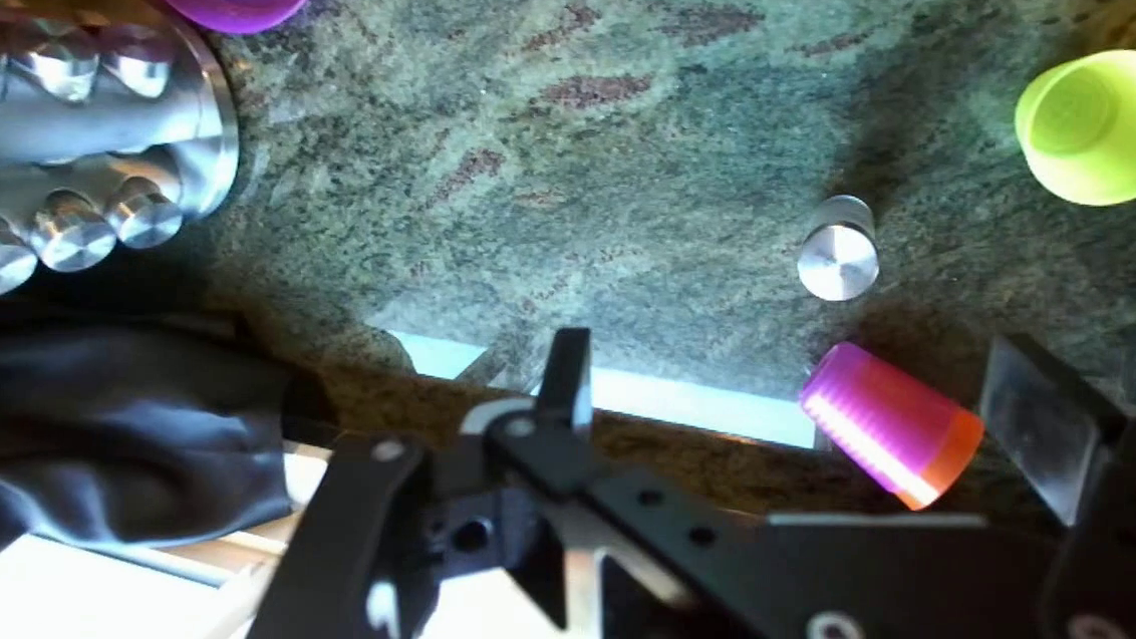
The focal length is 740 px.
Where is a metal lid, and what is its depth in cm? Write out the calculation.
Pixel: (840, 256)
Opposite edges: (798, 262), (877, 262)
Span in the image = 877 - 798 = 79 px
Real span ≈ 4.4 cm
Distance = focal length × real span / span in the image = 740 × 4.4 / 79 = 41.2 cm
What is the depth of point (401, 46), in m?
0.544
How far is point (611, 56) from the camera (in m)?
0.508
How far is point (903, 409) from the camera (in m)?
0.468
